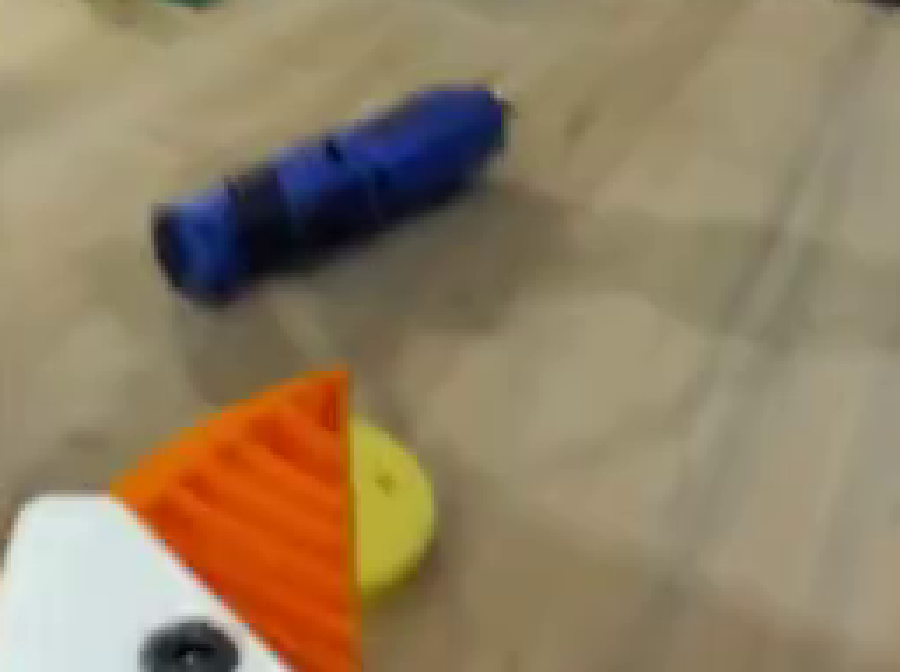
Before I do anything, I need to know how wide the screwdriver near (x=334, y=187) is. 5.0 centimeters
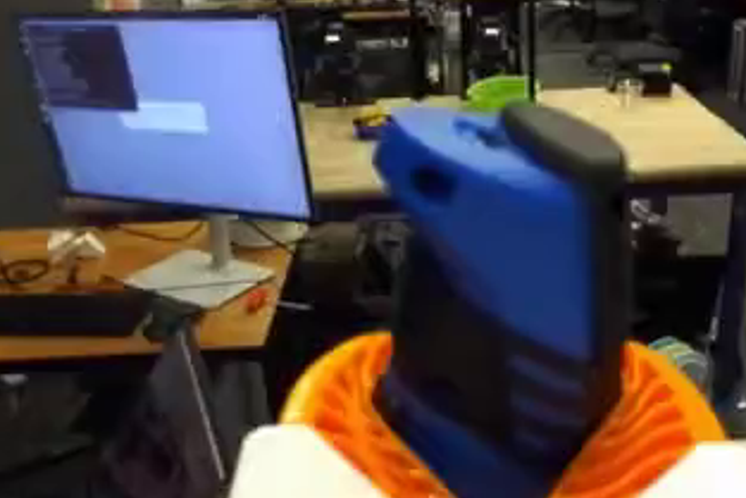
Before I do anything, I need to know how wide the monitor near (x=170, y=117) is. 37.0 centimeters
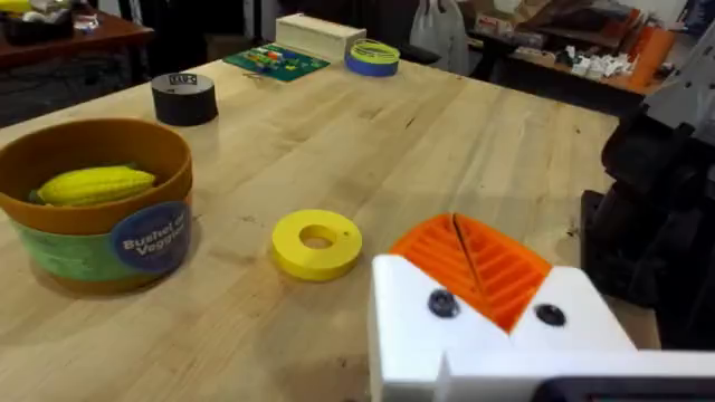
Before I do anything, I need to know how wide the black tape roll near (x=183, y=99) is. 8.1 centimeters
